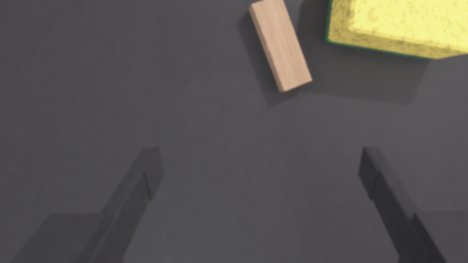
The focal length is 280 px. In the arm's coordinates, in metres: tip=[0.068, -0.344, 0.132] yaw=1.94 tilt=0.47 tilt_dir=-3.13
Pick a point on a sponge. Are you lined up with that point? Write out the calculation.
Sponge: at (405, 3)
Going straight down, the gripper lands at: (243, 138)
Gap right in the image: about 0.095 m
Gap up in the image: about 0.085 m
Image right, in the arm's axes = (cos(yaw), sin(yaw)) = (cos(1.94), sin(1.94)) = (-0.361, 0.933)
Image up, in the arm's axes = (-sin(yaw), cos(yaw)) = (-0.933, -0.361)
Move = gap right * image right + gap up * image up = 0.095 * (-0.361, 0.933) + 0.085 * (-0.933, -0.361) = (-0.114, 0.058) m
Goal = tip + move = (0.068, -0.344) + (-0.114, 0.058) = (-0.046, -0.286) m
Length of the move = sqrt((-0.114)^2 + 0.058^2) = 0.128 m
Lined up (within 0.02 m)? 0.128 >= 0.02, so no
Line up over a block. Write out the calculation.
Block: at (280, 43)
Going straight down, the gripper lands at: (243, 138)
Gap right in the image: about 0.024 m
Gap up in the image: about 0.064 m
Image right, in the arm's axes = (cos(yaw), sin(yaw)) = (cos(1.94), sin(1.94)) = (-0.361, 0.933)
Image up, in the arm's axes = (-sin(yaw), cos(yaw)) = (-0.933, -0.361)
Move = gap right * image right + gap up * image up = 0.024 * (-0.361, 0.933) + 0.064 * (-0.933, -0.361) = (-0.068, -0.001) m
Goal = tip + move = (0.068, -0.344) + (-0.068, -0.001) = (0.000, -0.345) m
Length of the move = sqrt((-0.068)^2 + (-0.001)^2) = 0.068 m
Already lined up (within 0.02 m)? 0.068 >= 0.02, so no
